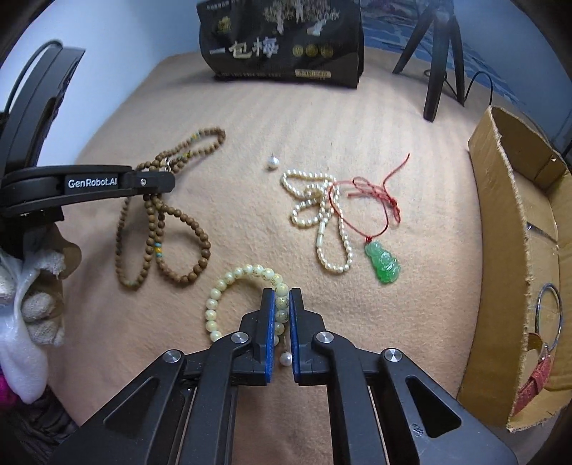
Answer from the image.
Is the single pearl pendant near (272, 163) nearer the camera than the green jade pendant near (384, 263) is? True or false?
False

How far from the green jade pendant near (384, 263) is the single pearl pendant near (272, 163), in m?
Just about 0.118 meters.

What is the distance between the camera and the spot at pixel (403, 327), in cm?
Around 11.6 centimeters.

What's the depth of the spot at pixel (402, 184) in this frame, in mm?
It's about 157 millimeters away.

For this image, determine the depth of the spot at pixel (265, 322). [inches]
Approximately 3.6 inches.

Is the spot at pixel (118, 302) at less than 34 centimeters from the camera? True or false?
True

